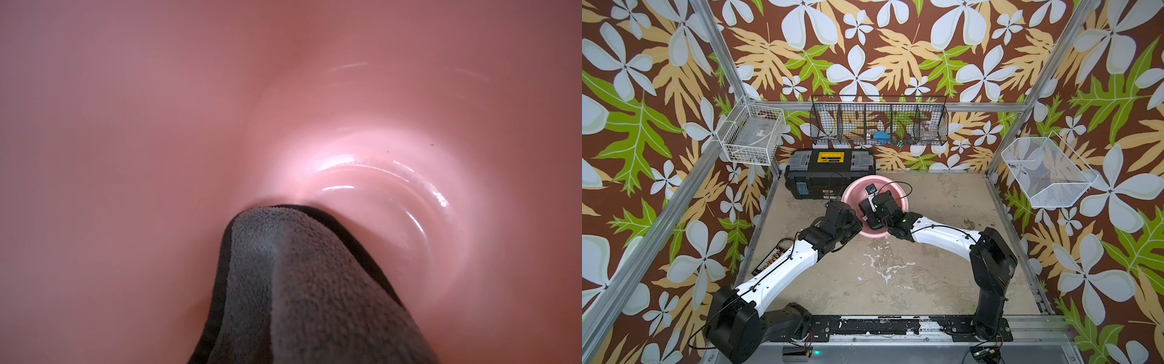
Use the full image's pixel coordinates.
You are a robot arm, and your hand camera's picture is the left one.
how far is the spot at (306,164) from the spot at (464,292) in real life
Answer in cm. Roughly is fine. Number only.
9
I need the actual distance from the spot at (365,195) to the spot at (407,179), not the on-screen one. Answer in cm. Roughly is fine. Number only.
2
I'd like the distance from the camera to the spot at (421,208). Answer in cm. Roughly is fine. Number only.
10
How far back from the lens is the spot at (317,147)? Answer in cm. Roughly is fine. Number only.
9
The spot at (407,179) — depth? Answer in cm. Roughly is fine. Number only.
10
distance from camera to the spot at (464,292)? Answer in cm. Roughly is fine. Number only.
10
